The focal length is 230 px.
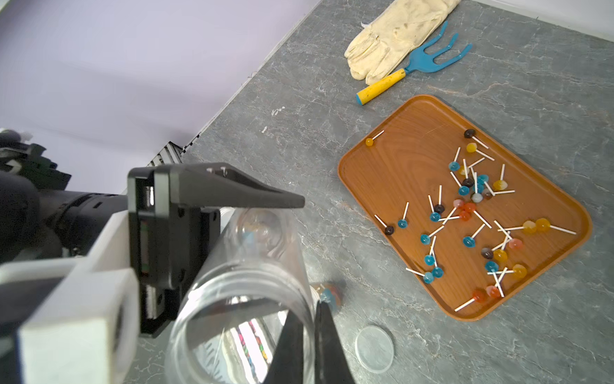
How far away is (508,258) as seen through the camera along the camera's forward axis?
329mm

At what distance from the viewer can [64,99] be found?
487 millimetres

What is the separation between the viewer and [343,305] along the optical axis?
39.2cm

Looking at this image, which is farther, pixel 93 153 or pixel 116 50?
pixel 93 153

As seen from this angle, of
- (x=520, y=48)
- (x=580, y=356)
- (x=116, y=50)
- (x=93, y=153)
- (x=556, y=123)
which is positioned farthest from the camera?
(x=93, y=153)

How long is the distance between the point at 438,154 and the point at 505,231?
14.2 centimetres

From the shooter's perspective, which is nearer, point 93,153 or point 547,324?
point 547,324

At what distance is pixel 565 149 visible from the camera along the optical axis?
1.122 ft

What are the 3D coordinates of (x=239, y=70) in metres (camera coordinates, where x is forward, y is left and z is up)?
(0.663, 0.195, 0.327)

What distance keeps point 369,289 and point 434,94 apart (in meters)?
0.352

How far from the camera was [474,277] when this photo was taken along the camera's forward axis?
33.7 cm

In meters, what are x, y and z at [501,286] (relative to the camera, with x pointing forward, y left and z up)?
(0.323, -0.264, -0.119)

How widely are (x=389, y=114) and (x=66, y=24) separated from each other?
631 millimetres

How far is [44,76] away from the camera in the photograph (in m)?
0.449

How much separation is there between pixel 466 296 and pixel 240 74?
0.704 metres

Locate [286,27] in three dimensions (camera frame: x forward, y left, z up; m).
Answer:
(0.668, 0.059, 0.446)

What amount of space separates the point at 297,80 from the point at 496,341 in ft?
1.919

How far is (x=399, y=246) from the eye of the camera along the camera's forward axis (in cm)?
38.4

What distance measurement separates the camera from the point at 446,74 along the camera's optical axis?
440 millimetres

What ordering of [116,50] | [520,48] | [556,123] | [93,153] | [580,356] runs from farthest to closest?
[93,153]
[116,50]
[520,48]
[556,123]
[580,356]

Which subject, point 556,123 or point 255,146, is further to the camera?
point 255,146

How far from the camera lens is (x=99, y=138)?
22.36 inches

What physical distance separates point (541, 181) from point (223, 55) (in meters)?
0.703
